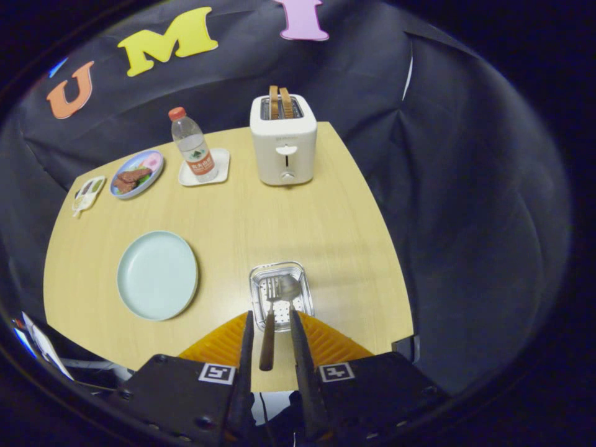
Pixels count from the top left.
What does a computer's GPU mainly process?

Graphics and parallel calculations

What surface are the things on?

They are on a light wooden table with curved edges.

Tell me if the white toaster at (284, 146) is beyond 70cm from the camera. Answer yes or no.

no

Tell me by how much the surface at (311, 192) is farther from the camera than the surface at (367, 290). Use a full sentence.

Compared with the surface at (367, 290), the surface at (311, 192) is farther from the lens by 11.8cm.

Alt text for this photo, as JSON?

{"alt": "Wide-angle view from a gripper over a wooden table with a white toaster holding bread, a bottle, plates and a metal basket with utensils, against black cloth."}

Camera distance of the small white tray at (222, 165)? Use a full sentence.

The distance from the camera to the small white tray at (222, 165) is 47.3cm.

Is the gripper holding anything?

The gripper's jaws are open around a utensil's dark handle, but it doesn't clearly have a grip on it.

